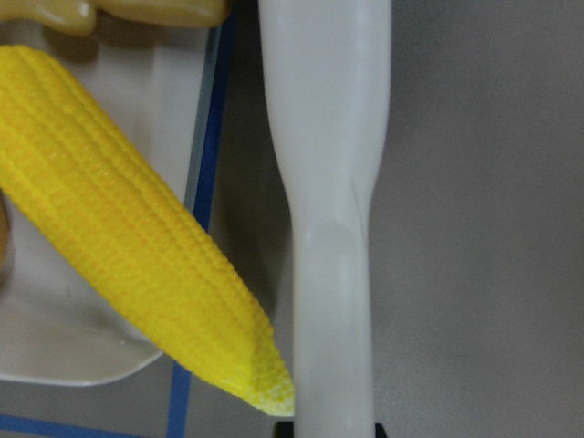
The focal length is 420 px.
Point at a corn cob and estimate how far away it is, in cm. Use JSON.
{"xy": [129, 237], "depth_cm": 15.5}
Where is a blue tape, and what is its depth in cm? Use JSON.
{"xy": [178, 402], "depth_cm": 23.2}
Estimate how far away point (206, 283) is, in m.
0.162
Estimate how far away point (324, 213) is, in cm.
11.9
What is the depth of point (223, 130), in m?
0.194
